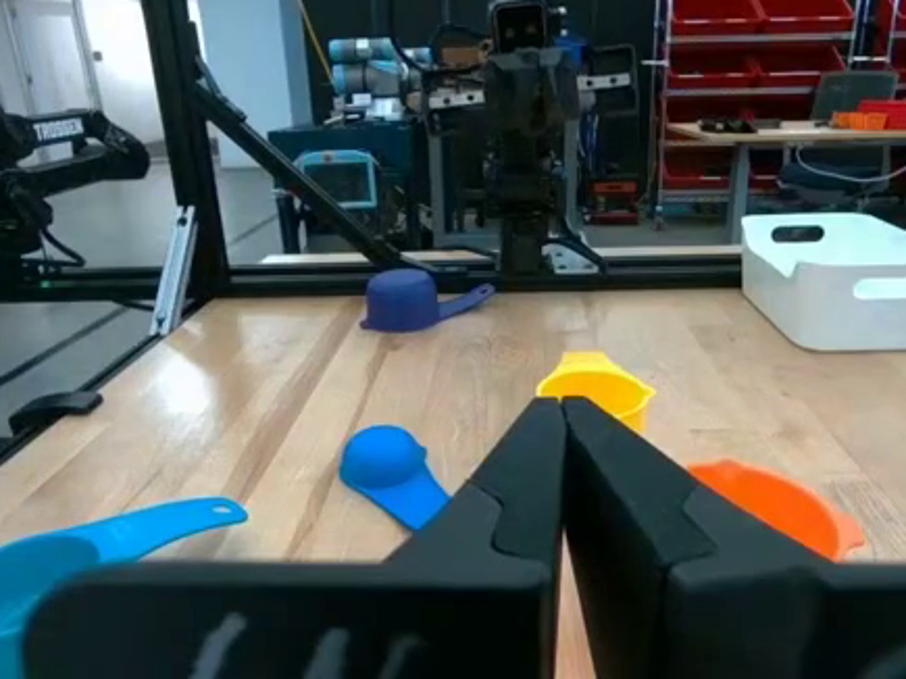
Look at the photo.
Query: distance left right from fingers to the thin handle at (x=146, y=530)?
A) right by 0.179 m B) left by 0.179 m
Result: B)
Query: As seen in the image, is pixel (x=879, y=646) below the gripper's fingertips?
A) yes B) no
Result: A)
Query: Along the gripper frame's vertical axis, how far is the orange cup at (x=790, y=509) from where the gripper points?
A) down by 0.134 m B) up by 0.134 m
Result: A)
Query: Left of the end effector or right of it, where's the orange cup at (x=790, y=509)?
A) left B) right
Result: B)
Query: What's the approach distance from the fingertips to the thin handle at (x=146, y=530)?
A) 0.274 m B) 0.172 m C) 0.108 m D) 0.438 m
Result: B)
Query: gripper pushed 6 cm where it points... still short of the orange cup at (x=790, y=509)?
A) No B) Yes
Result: B)
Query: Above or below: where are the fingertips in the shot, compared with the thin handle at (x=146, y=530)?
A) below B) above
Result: B)
